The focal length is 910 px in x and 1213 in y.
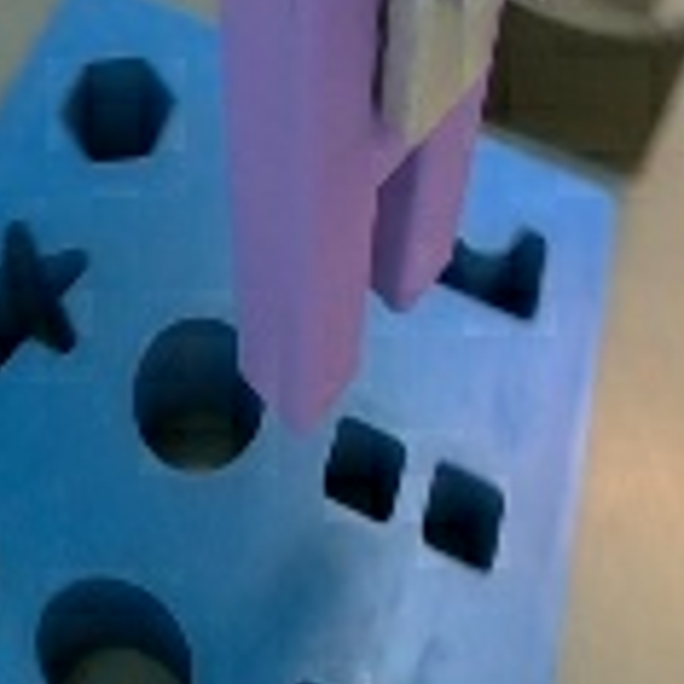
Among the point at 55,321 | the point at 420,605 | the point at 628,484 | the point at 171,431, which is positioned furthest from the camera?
the point at 628,484

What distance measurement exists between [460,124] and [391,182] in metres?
0.018

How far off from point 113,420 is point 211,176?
8.0 centimetres

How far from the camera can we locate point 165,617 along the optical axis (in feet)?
0.905

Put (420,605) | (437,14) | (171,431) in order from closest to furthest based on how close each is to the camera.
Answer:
(437,14) → (420,605) → (171,431)

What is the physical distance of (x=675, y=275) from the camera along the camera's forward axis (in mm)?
398

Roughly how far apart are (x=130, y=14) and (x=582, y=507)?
0.227 meters

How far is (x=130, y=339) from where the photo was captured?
29.9cm

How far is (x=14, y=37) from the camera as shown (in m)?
0.408

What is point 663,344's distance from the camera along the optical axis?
38.3cm

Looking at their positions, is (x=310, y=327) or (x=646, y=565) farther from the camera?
(x=646, y=565)

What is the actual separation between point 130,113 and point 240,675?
18.1 cm

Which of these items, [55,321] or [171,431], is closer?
[55,321]

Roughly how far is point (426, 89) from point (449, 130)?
4.2 centimetres

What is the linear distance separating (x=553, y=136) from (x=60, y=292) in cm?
22.7

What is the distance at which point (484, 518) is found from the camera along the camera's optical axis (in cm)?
30.7

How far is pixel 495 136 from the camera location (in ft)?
1.371

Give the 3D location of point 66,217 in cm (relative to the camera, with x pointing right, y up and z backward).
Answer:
(-9.7, 3.3, -31.5)

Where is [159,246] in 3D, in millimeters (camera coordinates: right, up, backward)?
(-64, 25, -314)

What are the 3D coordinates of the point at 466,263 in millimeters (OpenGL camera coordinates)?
(46, 22, -337)

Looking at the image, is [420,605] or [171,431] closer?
[420,605]

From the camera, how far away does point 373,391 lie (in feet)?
0.992

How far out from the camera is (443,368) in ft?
1.013
